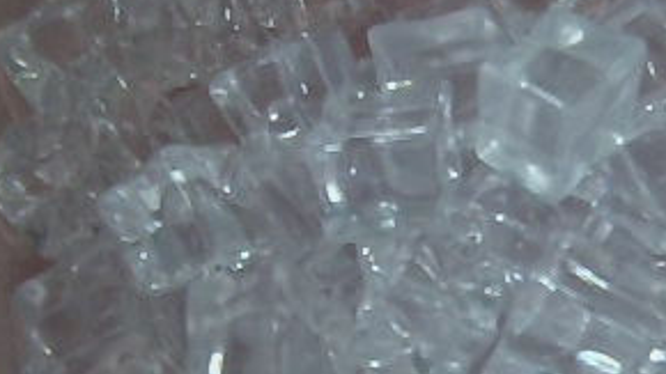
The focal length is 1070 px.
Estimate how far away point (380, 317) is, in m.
0.178
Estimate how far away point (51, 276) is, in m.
0.169
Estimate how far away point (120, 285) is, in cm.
17.1
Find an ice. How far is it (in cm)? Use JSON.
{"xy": [554, 97], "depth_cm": 19.3}
